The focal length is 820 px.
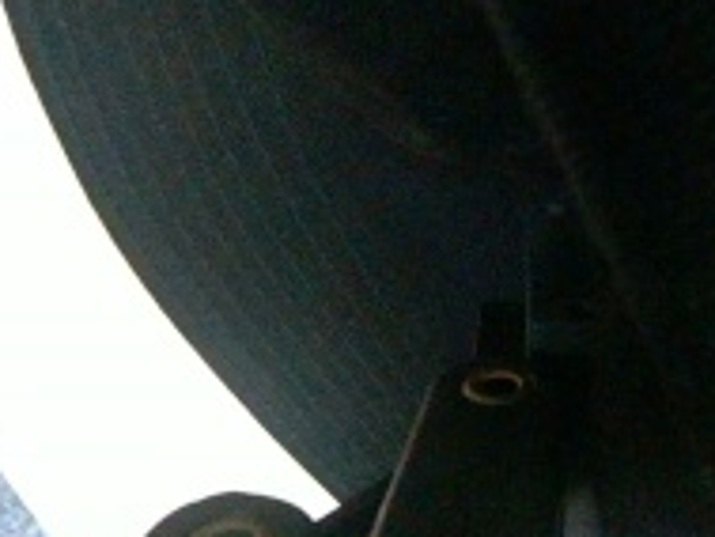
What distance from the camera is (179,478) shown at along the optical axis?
207 mm

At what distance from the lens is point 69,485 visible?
0.211 metres

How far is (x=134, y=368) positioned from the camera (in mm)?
202

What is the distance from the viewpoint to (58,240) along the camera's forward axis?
197mm

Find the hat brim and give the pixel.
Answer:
(641, 213)

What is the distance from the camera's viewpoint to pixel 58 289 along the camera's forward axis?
0.656 feet
